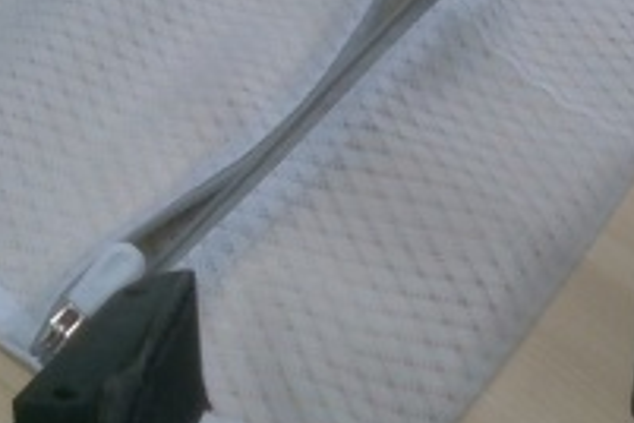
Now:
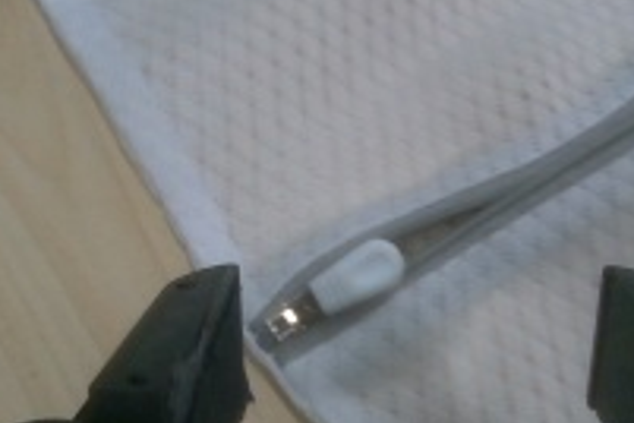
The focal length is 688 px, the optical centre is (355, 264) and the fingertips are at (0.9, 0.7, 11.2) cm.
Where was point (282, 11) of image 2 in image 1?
[4, 90]
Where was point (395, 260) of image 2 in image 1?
[135, 256]
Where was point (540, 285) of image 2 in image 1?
[277, 246]
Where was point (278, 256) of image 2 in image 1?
[47, 290]
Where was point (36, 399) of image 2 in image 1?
out of view
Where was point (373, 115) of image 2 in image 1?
[108, 153]
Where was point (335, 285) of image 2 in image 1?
[88, 291]
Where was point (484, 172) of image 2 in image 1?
[210, 171]
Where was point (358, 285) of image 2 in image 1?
[106, 285]
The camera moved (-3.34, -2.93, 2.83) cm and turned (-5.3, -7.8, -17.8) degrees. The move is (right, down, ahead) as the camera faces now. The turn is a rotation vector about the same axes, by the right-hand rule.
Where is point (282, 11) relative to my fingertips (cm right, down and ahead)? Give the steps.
In image 1: (4, 90)
Lens distortion: small
Corrected for the turn = (4, 90) rotated by (5.3, 7.8, 17.8) degrees = (181, -52)
Parallax in x = 181 − 282 = -101 px
Pixels from centre = 181 − 355 = -174 px
Depth = (focal length × move right − pixels from centre × move ahead) / parallax = (688 × (-3.34) − (-174) × 2.83) / (-101) = (-2297.92 − (-492.42)) / (-101) = -1805.5 / (-101) = 17.9 cm
Right of the camera = (x − centre x) × depth / focal length = (282 − 355) × 17.9 / 688 = -1.9 cm
Down from the camera = (y − centre y) × depth / focal length = (11 − 264) × 17.9 / 688 = -6.6 cm
Offset = (right, down, depth) − fingertips = (-1.9, -6.6, 17.9) − (0.9, 0.7, 11.2) = (-2.8, -7.3, 6.7) cm
Would the fingertips close on that exact spot? no
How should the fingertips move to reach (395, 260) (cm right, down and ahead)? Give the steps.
In image 1: (135, 256)
Lens distortion: small
Corrected for the turn = (135, 256) rotated by (5.3, 7.8, 17.8) degrees = (254, 143)
Parallax in x = 254 − 395 = -141 px
Pixels from centre = 254 − 355 = -101 px
Depth = (focal length × move right − pixels from centre × move ahead) / parallax = (688 × (-3.34) − (-101) × 2.83) / (-141) = (-2297.92 − (-285.83)) / (-141) = -2012.09 / (-141) = 14.3 cm
Right of the camera = (x − centre x) × depth / focal length = (395 − 355) × 14.3 / 688 = 0.8 cm
Down from the camera = (y − centre y) × depth / focal length = (260 − 264) × 14.3 / 688 = -0.1 cm
Offset = (right, down, depth) − fingertips = (0.8, -0.1, 14.3) − (0.9, 0.7, 11.2) = (-0.1, -0.8, 3.1) cm
Would the fingertips close on that exact spot? no
